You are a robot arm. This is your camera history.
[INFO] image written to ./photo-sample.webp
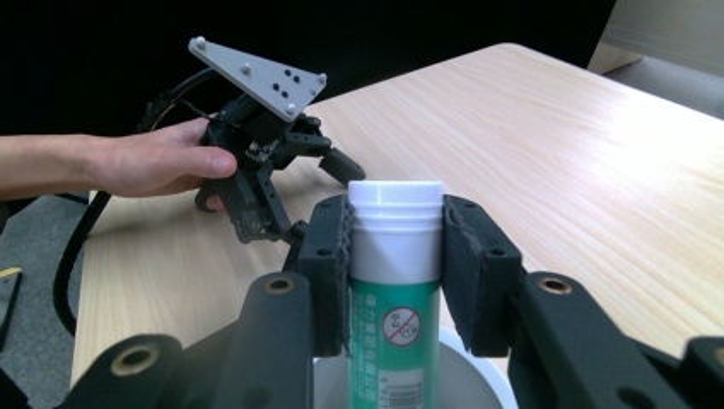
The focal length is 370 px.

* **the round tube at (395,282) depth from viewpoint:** 9.4 centimeters.
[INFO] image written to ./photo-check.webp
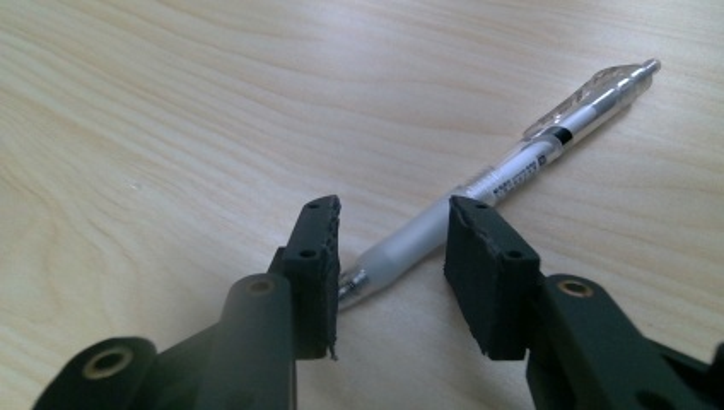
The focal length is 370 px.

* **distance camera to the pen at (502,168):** 11.8 centimeters.
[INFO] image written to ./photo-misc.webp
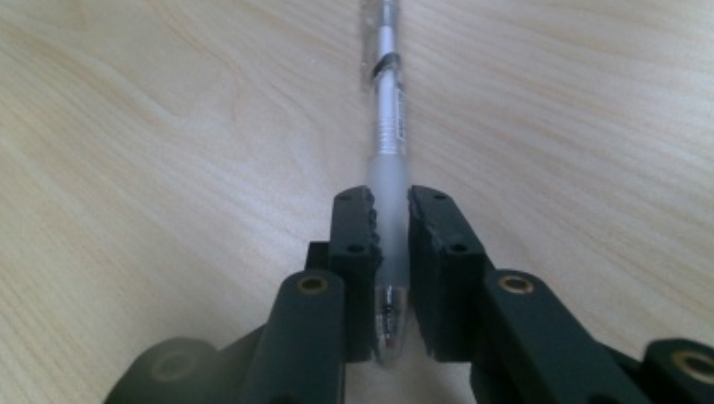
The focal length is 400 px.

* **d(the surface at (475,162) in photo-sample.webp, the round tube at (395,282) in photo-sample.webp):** 29.6 centimeters.
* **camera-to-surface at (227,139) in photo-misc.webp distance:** 13.6 centimeters.
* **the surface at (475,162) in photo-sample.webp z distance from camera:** 36.5 centimeters.
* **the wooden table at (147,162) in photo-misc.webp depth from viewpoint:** 13.2 centimeters.
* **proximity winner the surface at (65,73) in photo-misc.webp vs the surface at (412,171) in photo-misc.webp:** The surface at (412,171) in photo-misc.webp.
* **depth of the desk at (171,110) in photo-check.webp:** 15.4 centimeters.
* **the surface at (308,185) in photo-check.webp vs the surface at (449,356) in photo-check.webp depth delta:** 3.0 centimeters.
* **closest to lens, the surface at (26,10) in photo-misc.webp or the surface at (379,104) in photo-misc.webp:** The surface at (379,104) in photo-misc.webp.
